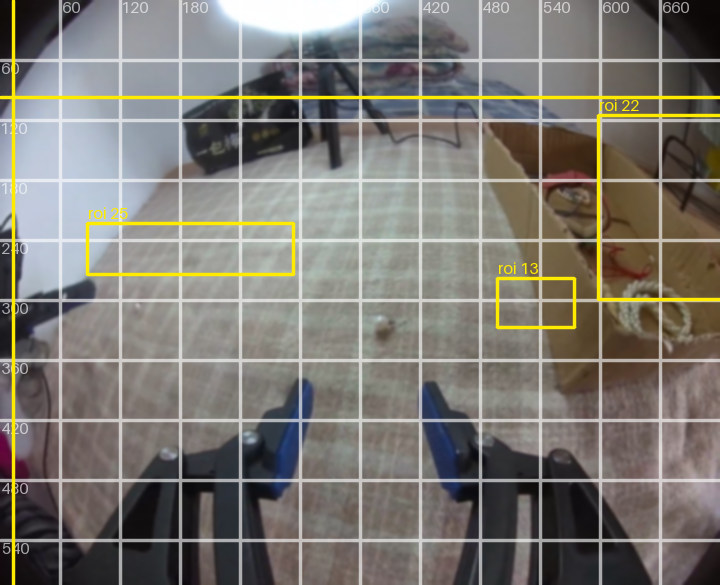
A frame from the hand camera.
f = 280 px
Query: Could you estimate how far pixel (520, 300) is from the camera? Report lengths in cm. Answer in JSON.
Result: {"result_cm": 15.8}
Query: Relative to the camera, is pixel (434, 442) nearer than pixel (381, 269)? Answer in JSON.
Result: {"result": true}
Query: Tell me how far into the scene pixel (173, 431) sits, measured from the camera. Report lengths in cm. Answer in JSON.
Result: {"result_cm": 14.5}
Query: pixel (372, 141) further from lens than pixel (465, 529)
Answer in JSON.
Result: {"result": true}
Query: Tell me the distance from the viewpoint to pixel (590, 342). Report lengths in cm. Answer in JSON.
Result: {"result_cm": 9.0}
